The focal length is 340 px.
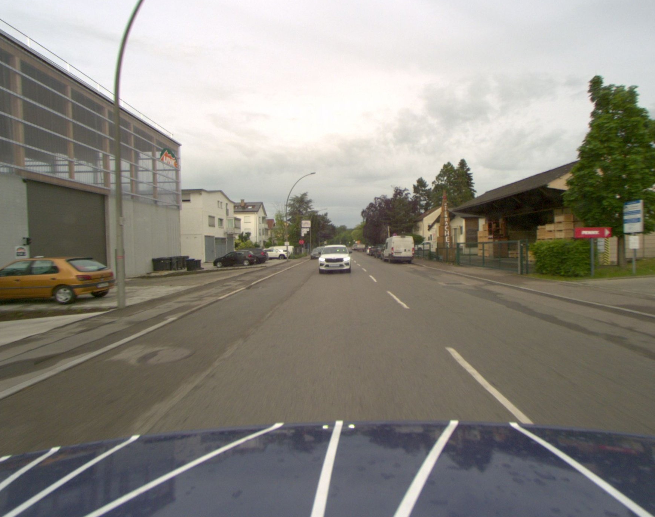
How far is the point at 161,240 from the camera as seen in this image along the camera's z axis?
102ft

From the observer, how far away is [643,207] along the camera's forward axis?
12272 millimetres

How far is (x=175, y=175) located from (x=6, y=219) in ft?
63.3

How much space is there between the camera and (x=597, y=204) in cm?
1495

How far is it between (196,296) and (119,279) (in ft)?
11.1

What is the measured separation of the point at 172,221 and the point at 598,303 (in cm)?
3309

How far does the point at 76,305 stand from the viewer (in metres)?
10.8

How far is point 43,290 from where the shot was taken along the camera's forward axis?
10030 mm

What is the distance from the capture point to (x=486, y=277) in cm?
1794

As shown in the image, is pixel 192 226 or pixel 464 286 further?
pixel 192 226

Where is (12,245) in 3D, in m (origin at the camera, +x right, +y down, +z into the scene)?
(-15.30, -0.65, 17.16)

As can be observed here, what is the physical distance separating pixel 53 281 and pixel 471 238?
1662 inches

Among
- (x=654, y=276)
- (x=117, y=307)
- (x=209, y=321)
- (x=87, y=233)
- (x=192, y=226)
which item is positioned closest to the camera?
(x=209, y=321)

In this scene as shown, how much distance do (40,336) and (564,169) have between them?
3064 centimetres

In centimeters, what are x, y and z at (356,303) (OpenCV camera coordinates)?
(88, 133, 1008)

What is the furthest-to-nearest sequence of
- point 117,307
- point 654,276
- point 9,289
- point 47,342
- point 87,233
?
1. point 87,233
2. point 654,276
3. point 9,289
4. point 117,307
5. point 47,342

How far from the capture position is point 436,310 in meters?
8.87

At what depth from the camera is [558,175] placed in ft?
76.7

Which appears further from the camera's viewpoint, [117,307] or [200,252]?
[200,252]

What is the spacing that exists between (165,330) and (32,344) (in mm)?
2209

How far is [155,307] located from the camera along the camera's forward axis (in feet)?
33.4

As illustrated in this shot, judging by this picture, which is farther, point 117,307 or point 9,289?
point 9,289

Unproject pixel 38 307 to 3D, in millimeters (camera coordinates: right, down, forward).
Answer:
(-8666, 1468, 10601)
